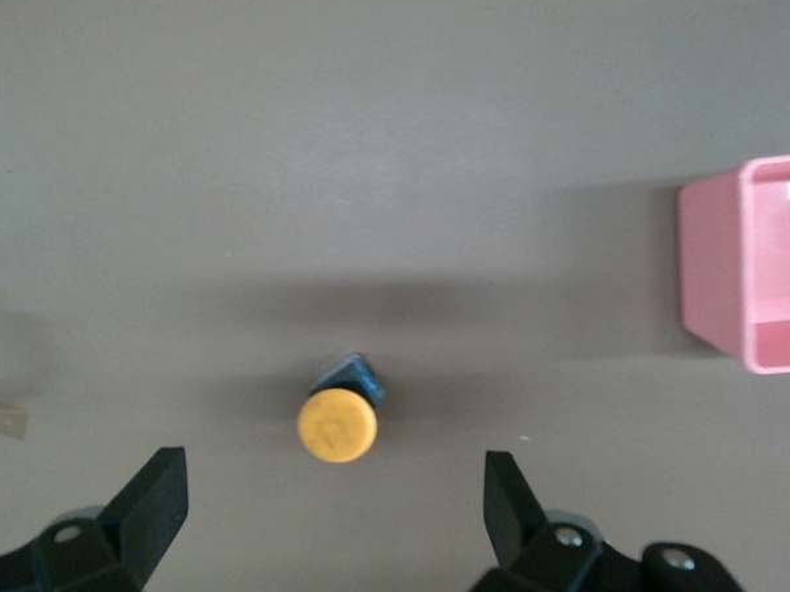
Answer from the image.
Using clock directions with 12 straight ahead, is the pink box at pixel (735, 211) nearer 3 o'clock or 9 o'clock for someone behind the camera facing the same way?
3 o'clock

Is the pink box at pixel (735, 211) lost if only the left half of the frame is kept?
Yes

